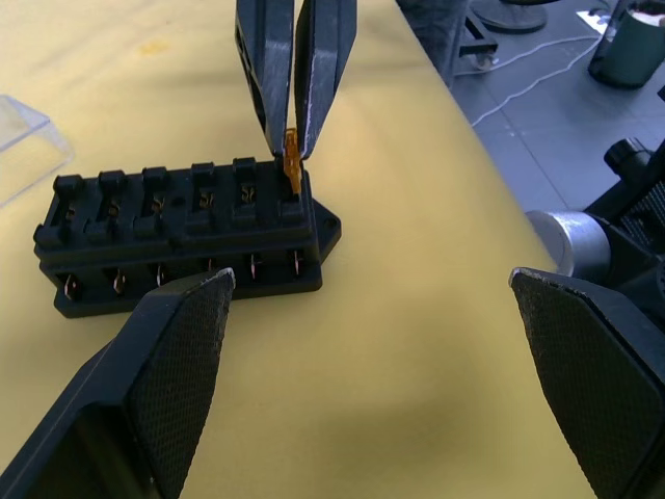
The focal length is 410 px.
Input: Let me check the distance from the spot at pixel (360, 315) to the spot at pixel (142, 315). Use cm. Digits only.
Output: 7.8
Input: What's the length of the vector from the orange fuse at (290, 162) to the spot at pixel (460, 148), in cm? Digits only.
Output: 9.8
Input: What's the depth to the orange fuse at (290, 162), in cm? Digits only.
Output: 12.9
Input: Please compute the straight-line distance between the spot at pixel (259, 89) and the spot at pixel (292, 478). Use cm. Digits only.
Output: 10.8
